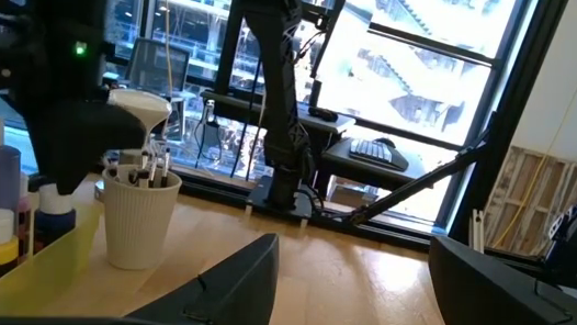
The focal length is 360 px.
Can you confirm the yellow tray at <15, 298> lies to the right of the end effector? no
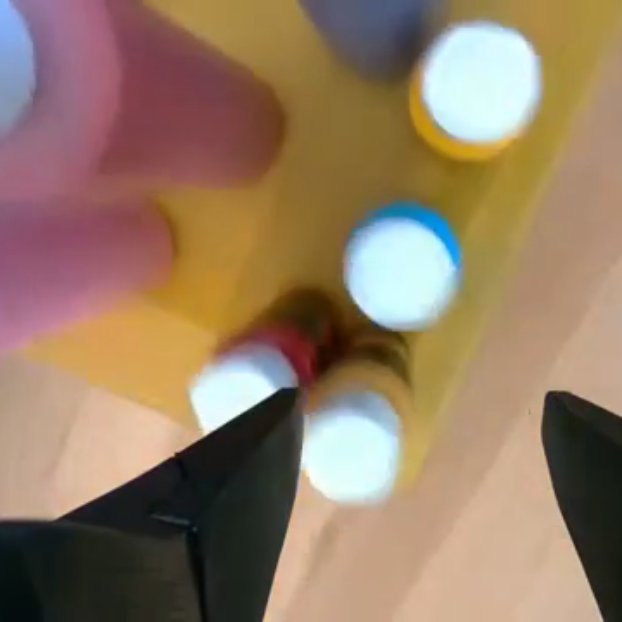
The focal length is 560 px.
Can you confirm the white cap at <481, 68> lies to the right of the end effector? yes
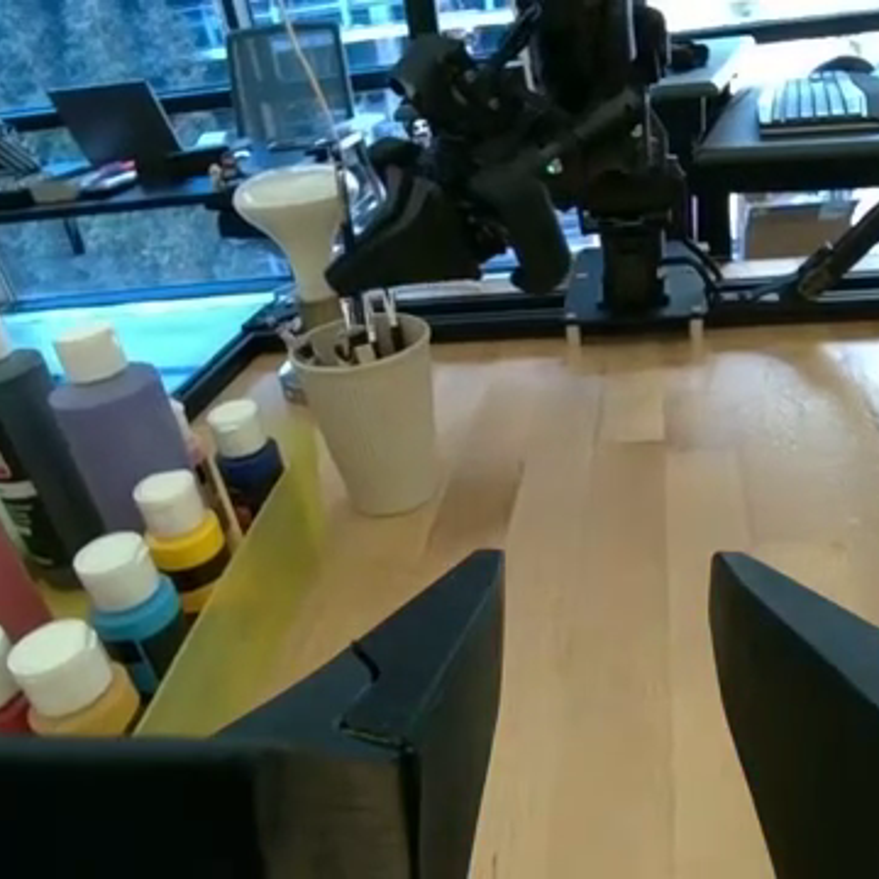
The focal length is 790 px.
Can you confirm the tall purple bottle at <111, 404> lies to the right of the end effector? no
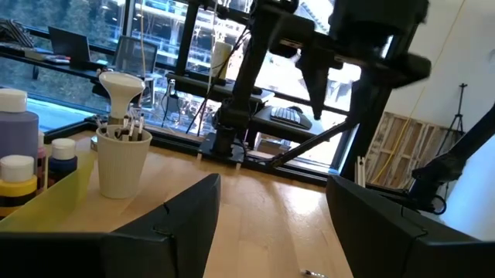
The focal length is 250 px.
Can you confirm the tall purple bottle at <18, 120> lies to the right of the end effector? no
